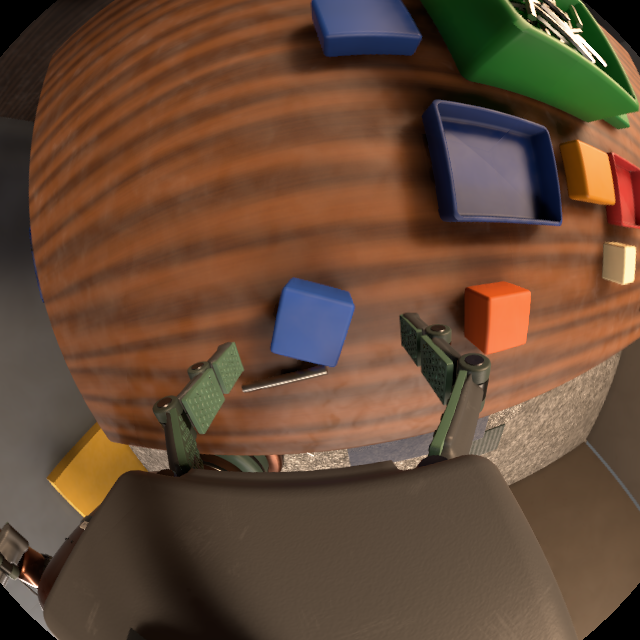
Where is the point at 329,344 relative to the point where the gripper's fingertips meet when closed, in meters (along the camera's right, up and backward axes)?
(0.010, 0.000, -0.036)

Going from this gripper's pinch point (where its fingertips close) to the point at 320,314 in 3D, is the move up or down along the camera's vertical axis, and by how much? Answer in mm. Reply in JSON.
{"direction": "up", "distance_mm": 24}

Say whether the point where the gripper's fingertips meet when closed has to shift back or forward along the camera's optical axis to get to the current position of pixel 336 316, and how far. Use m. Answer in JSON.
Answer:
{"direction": "forward", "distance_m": 0.028}

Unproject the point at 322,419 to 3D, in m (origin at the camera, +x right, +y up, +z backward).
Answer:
(0.003, -0.124, -0.295)

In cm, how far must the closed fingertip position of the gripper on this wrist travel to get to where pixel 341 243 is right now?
11.0

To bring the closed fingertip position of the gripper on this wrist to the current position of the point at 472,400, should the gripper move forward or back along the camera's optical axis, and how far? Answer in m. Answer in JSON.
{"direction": "back", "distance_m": 0.089}

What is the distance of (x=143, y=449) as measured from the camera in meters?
1.367

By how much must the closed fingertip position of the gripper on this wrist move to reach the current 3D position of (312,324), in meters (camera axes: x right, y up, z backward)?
(-0.004, 0.016, -0.031)

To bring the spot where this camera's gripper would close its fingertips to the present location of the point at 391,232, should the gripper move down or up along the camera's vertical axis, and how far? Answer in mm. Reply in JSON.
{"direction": "up", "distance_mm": 103}

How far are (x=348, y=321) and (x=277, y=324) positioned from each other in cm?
5.8

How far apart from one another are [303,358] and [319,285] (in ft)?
0.224

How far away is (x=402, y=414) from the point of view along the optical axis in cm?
29.0

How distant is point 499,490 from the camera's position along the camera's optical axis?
2.8 cm

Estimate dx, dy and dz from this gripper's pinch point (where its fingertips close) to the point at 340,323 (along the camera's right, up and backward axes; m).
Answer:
(0.018, 0.017, -0.030)

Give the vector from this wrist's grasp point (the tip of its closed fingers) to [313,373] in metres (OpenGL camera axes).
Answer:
(-0.005, -0.037, -0.090)

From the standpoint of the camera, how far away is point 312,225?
8.71 inches

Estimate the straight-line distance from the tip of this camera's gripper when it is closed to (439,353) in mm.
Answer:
85

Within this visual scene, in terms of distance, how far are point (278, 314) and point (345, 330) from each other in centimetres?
5.6

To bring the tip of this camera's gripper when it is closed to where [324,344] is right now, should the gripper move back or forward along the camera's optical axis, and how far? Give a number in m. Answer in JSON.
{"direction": "forward", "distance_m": 0.036}

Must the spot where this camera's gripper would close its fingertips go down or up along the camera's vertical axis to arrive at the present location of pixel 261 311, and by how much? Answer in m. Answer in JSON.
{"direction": "up", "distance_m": 0.029}
